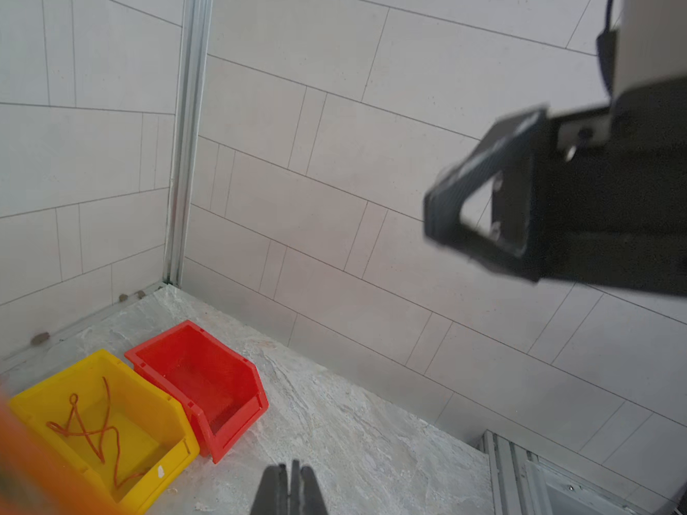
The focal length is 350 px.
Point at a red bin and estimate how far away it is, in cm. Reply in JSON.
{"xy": [184, 361], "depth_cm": 55.3}
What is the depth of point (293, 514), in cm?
7.4
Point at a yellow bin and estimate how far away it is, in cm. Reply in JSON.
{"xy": [150, 430], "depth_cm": 44.7}
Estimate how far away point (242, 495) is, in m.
0.425
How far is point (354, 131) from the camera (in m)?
0.556
